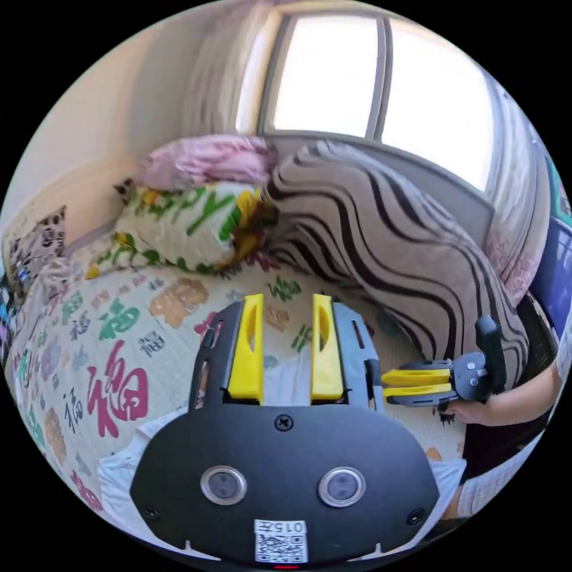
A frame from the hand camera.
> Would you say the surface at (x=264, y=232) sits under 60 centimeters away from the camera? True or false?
false
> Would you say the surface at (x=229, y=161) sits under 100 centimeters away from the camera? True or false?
true
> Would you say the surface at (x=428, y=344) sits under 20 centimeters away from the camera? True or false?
false
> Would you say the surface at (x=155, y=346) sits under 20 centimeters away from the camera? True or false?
false
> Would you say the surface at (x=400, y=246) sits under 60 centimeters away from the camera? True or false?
true
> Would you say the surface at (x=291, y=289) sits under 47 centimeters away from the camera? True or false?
false
